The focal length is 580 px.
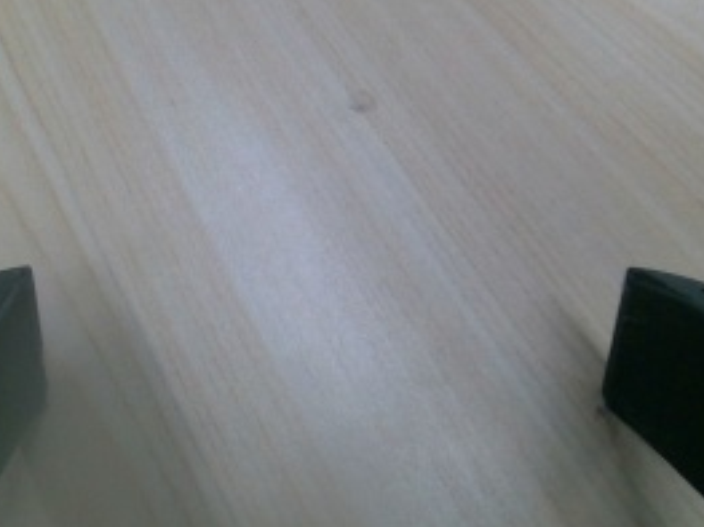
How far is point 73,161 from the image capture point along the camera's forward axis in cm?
11.2

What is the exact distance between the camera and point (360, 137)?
0.12 metres

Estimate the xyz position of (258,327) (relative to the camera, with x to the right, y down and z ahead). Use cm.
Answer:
(-1.7, 1.1, 10.1)

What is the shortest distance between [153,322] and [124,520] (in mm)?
32

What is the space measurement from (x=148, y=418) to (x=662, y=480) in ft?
0.27

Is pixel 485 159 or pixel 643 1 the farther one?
pixel 643 1

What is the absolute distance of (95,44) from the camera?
126 millimetres

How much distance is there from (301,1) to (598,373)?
0.337ft

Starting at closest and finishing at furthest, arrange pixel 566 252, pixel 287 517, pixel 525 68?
pixel 287 517, pixel 566 252, pixel 525 68

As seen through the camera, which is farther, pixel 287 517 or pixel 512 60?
pixel 512 60

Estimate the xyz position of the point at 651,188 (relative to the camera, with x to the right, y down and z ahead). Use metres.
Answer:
(0.058, -0.015, 0.123)

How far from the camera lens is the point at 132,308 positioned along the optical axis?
10.0 centimetres

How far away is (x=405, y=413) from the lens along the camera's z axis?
0.10 meters

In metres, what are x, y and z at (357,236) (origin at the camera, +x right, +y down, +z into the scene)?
(0.001, -0.005, 0.111)

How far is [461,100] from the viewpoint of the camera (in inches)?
5.07

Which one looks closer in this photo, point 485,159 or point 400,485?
point 400,485

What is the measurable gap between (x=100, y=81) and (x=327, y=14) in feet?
0.18

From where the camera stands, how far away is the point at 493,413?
10.0 cm

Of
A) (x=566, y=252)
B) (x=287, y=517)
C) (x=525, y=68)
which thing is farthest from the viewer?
(x=525, y=68)

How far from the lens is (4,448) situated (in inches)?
2.73

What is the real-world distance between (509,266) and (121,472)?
3.00 inches

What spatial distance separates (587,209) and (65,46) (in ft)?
0.39

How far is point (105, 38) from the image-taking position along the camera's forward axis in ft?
0.42
